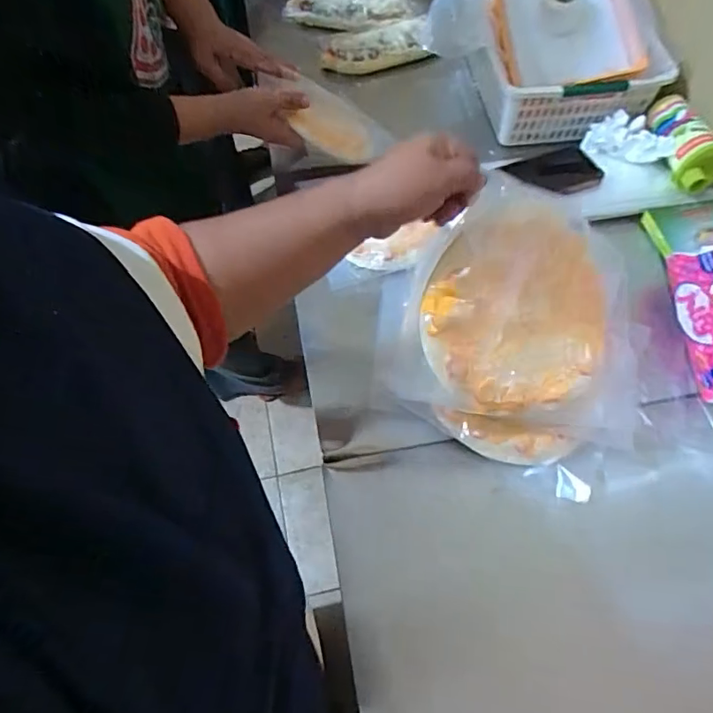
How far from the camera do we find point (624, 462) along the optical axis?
56.9 cm

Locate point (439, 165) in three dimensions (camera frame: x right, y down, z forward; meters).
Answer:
(0.064, -0.146, 0.405)

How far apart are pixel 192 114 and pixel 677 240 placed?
0.63m

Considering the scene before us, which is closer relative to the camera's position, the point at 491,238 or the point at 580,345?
the point at 491,238

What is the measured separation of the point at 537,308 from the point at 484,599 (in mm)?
376

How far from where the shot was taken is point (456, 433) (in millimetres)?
540

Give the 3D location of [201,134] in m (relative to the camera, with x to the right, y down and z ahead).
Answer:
(-0.207, -0.295, 0.708)

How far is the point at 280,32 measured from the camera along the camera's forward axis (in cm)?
101.3

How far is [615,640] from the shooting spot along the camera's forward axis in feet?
1.82

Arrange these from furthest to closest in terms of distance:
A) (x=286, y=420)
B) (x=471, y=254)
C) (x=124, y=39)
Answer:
(x=286, y=420)
(x=124, y=39)
(x=471, y=254)

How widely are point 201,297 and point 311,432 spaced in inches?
38.31

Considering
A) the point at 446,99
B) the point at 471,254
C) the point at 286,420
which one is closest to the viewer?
the point at 471,254

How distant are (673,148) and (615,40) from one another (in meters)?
0.19

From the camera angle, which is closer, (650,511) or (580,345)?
(580,345)

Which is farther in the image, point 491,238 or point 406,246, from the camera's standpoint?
point 406,246

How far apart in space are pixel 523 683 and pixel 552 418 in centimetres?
32.7

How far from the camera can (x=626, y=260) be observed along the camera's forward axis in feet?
2.05

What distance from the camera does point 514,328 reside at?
1.631 ft

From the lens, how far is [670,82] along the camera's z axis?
0.72 meters

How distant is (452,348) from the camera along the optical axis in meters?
0.49

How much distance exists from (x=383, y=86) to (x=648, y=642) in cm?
88.8

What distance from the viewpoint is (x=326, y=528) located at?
1.19 m

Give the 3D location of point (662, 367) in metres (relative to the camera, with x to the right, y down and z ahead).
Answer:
(0.349, 0.013, 0.589)
